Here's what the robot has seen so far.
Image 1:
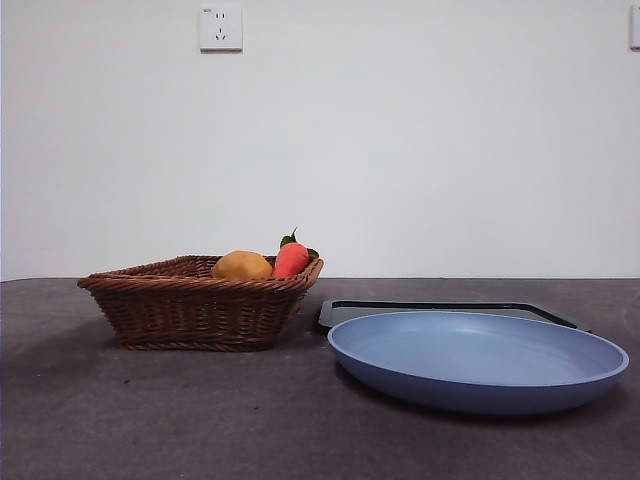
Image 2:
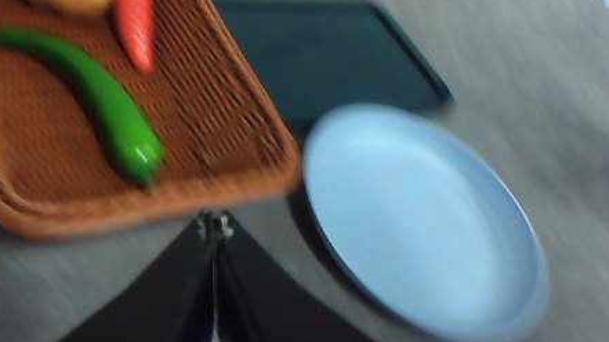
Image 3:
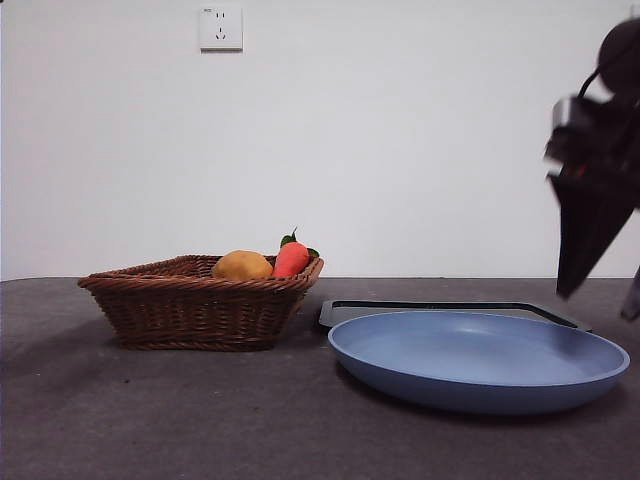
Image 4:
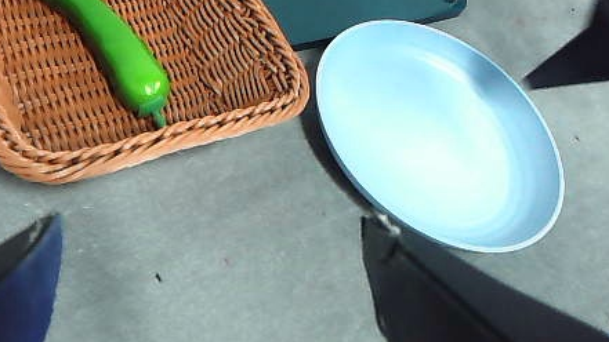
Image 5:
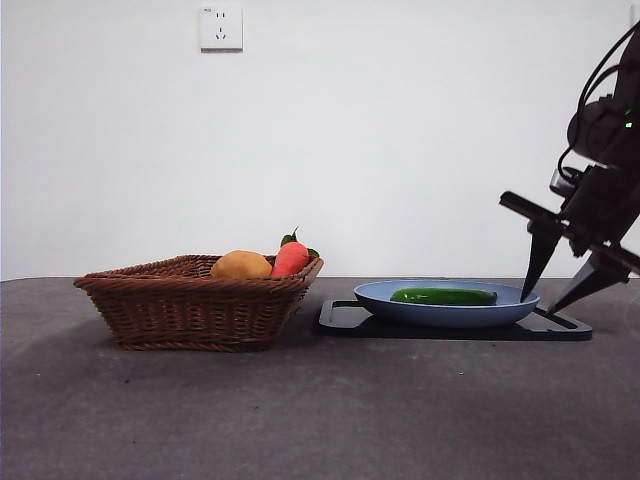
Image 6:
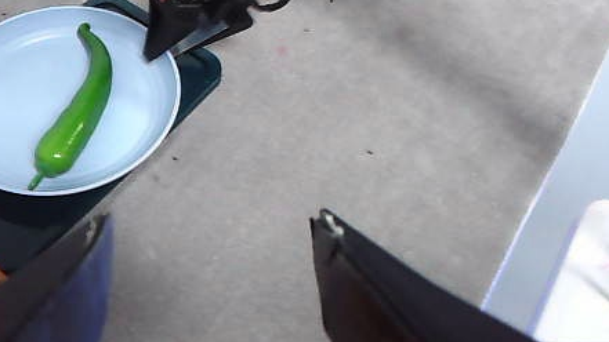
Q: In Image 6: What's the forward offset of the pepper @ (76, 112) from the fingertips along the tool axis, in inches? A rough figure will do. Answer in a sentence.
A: The gripper's remaining advance to be level with the pepper @ (76, 112) is 15 in.
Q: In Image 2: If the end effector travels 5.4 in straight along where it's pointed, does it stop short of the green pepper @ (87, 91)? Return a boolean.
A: true
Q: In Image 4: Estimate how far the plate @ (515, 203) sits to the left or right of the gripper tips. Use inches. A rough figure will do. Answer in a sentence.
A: The off-center distance of the plate @ (515, 203) from the gripper centerline is 9 in right.
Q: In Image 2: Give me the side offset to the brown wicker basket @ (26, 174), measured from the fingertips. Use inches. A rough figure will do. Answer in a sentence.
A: Compared with the fingertips, the brown wicker basket @ (26, 174) sits off to the side by 4 in left.
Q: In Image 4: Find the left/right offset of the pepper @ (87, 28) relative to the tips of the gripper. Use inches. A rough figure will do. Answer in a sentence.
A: Taken left-right from the claw, the pepper @ (87, 28) is located 3 in left.
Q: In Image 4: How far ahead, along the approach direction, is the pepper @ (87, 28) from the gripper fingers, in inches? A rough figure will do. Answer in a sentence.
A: The gripper's remaining advance to be level with the pepper @ (87, 28) is 11 in.
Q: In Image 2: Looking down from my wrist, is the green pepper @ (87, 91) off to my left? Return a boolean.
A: true
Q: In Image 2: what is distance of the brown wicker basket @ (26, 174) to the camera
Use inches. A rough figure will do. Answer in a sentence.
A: The brown wicker basket @ (26, 174) appears at a camera distance of 15 in.
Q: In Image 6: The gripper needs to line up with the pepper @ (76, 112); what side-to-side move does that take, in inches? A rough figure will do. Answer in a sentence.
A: The sideways correction needed to align the end effector with the pepper @ (76, 112) is 5 in left.
